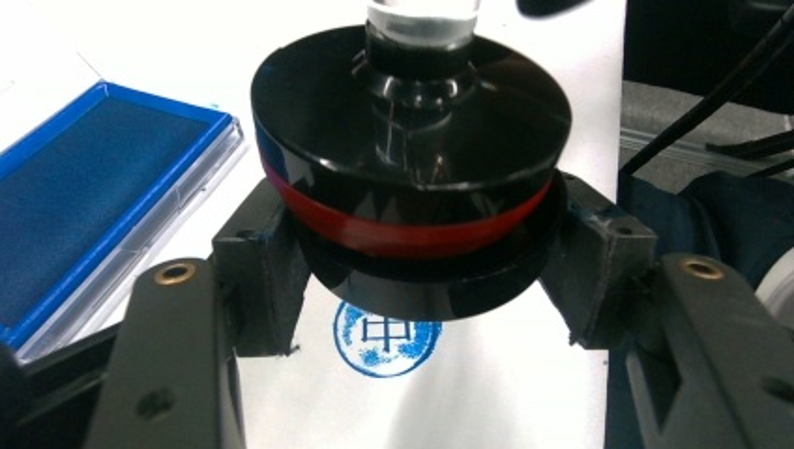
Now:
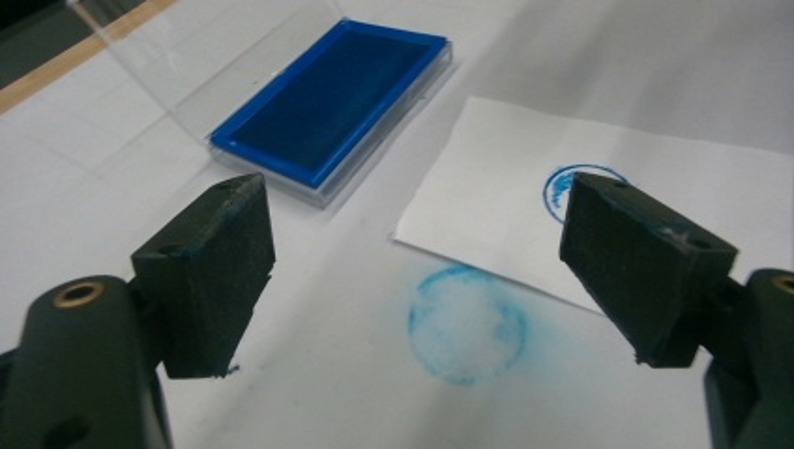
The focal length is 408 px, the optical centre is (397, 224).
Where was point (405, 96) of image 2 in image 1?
[173, 192]
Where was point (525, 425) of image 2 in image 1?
out of view
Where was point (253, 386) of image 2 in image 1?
out of view
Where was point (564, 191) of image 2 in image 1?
[358, 320]
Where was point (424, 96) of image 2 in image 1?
[205, 185]
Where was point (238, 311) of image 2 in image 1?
on the gripper
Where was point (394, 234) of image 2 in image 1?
hidden
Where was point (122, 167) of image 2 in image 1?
out of view
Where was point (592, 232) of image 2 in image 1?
on the gripper
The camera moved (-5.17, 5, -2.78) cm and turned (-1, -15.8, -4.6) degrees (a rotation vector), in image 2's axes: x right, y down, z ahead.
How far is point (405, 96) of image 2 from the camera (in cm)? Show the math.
Same point in image 1: (173, 192)
Lens distortion: small
With the camera's turn undone = (173, 192) rotated by (1, 15.8, 4.6) degrees = (306, 176)
Disparity in x = 306 - 405 = -99 px
Pixels from centre = 306 - 397 = -91 px
Depth = (focal length * move right - pixels from centre * move ahead) / disparity = (408 * (-5.17) - (-91) * (-2.78)) / (-99) = (-2109.36 - 252.98) / (-99) = -2362.34 / (-99) = 23.9 cm
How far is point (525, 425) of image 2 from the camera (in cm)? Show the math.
Same point in image 1: out of view, so can't triangulate
Depth: about 13.6 cm
